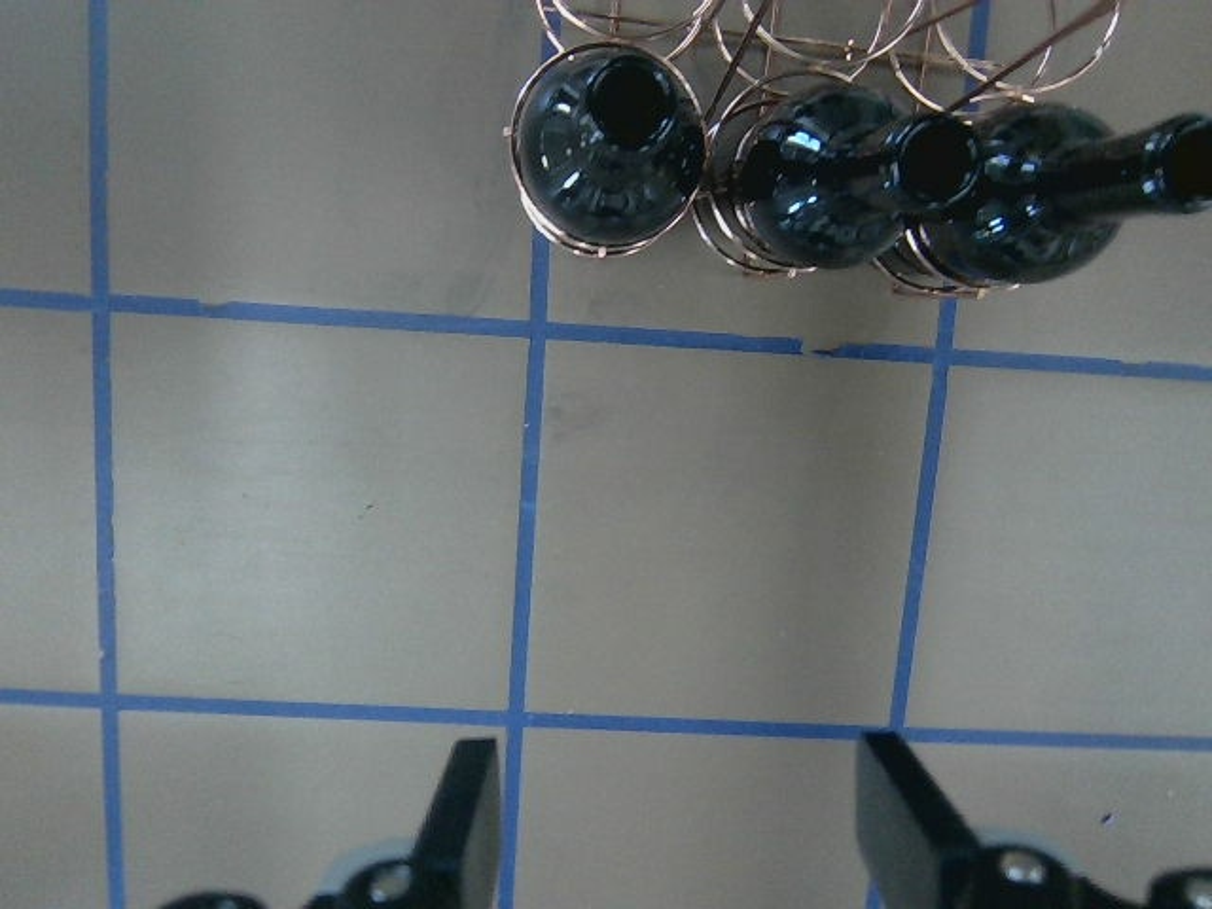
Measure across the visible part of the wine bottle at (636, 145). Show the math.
Real size: about 7.5 cm
Opposite edges: (513, 160), (703, 137)
Size in the image = sqrt((703 - 513)^2 + (160 - 137)^2) = 191 px
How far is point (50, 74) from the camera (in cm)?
46.7
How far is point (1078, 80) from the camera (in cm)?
49.2
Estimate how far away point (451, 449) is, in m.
0.510
